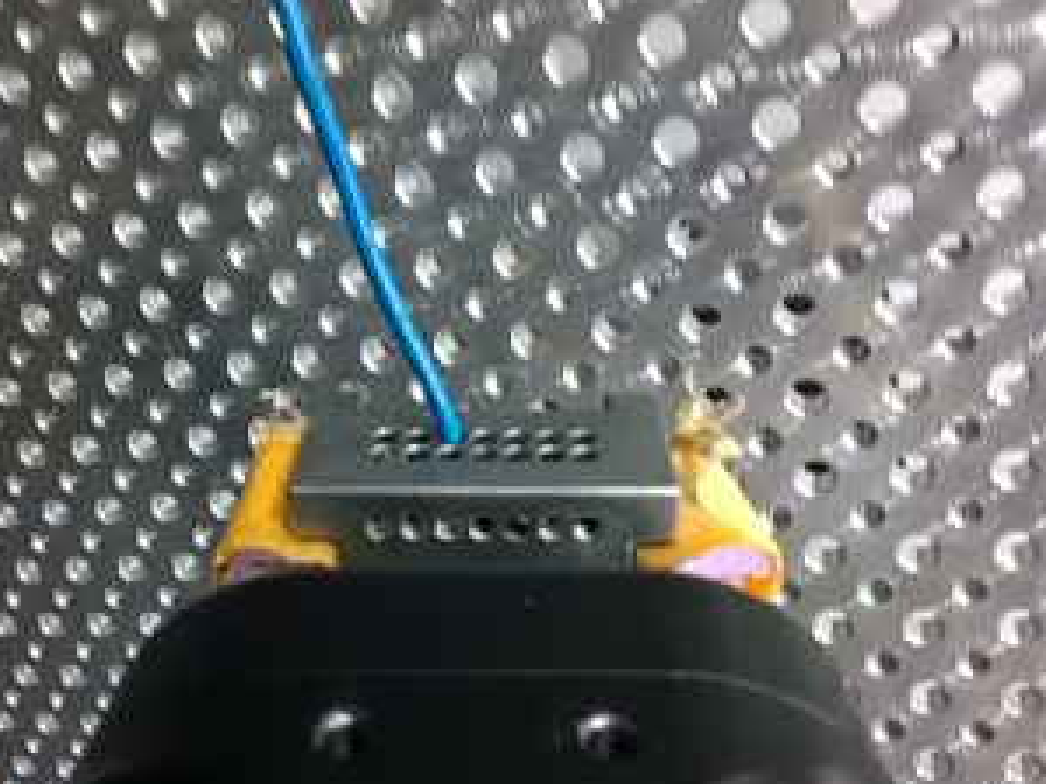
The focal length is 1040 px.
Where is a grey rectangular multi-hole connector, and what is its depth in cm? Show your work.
Position in the image: (550, 495)
Opposite edges: (291, 506), (671, 477)
Size in pixels = √((671 − 291)² + (506 − 477)²) = 381 px
Physical size ≈ 4.2 cm
Distance = focal length × physical size ÷ size in pixels = 1040 × 4.2 ÷ 381 = 11.5 cm
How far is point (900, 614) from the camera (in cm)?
24.6
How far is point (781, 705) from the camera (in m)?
0.076
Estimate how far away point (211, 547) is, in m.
0.306
